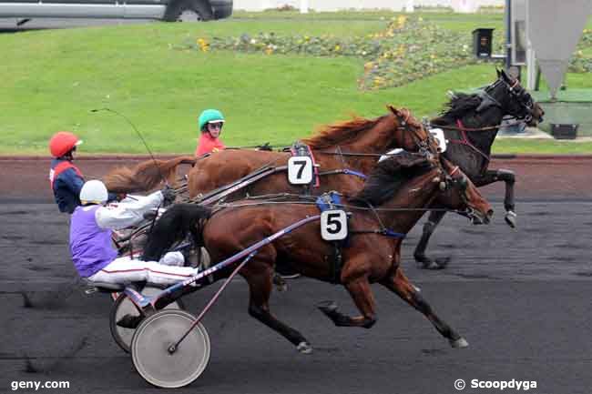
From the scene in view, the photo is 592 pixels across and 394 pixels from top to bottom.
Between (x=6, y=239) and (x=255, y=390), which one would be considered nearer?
(x=255, y=390)

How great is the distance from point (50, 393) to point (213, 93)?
24.1 m

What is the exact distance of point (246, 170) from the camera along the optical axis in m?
16.3

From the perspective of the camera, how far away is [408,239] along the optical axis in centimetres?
2105

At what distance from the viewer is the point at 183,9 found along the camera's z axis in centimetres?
4434

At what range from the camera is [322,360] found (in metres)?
13.1

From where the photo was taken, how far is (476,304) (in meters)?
15.7

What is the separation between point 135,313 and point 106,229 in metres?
0.90

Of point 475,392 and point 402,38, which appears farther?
point 402,38

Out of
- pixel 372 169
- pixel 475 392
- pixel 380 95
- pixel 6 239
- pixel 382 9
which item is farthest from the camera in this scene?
pixel 382 9

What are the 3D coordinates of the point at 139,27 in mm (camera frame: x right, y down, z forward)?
(-3474, -3767, 42091)

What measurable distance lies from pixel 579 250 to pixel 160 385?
847 centimetres

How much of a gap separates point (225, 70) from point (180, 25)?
4.88 m

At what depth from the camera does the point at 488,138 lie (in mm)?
18303

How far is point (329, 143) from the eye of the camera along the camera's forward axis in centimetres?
1613

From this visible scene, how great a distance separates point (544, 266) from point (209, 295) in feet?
12.0

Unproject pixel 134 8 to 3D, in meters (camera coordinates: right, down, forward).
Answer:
(-3.68, -4.29, 43.03)

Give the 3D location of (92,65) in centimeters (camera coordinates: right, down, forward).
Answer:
(-414, -267, 3851)

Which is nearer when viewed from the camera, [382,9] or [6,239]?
[6,239]

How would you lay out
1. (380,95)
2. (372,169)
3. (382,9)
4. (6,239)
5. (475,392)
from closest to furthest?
(475,392), (372,169), (6,239), (380,95), (382,9)

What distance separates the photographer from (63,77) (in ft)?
123

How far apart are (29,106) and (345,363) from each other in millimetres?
22461

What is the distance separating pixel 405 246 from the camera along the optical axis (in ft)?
66.9
